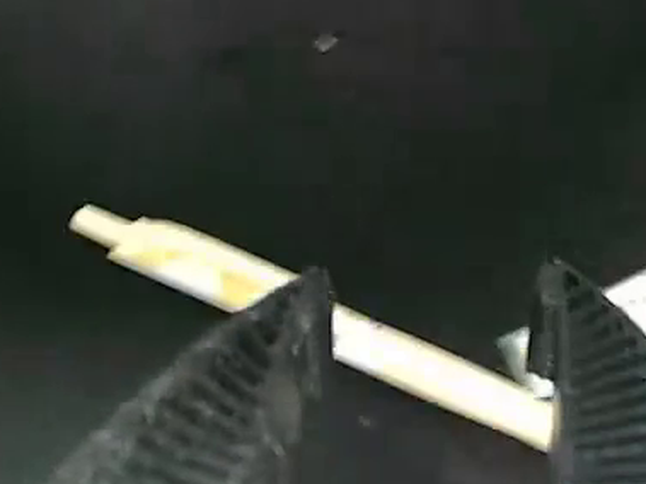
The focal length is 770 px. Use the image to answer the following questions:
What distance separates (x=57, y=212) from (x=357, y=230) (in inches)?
2.80

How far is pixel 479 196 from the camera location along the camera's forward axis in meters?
0.204

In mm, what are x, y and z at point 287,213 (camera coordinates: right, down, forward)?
(-9, -7, 196)

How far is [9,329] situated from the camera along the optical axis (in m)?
0.185

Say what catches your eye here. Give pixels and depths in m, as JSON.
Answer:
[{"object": "slim cream-yellow pen", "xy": [241, 278], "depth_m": 0.192}]

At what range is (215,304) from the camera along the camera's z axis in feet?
0.629

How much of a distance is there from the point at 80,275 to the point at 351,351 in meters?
0.066

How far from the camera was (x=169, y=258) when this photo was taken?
191mm

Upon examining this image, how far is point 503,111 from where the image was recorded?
20.6 centimetres

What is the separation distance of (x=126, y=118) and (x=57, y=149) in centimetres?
1.7

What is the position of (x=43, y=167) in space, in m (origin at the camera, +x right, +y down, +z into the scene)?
(-0.065, -0.018, 0.188)

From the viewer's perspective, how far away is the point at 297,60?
199mm

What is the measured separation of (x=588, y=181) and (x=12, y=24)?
0.153 meters

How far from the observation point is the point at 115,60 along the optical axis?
19.3 centimetres

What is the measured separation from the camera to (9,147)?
0.188 metres
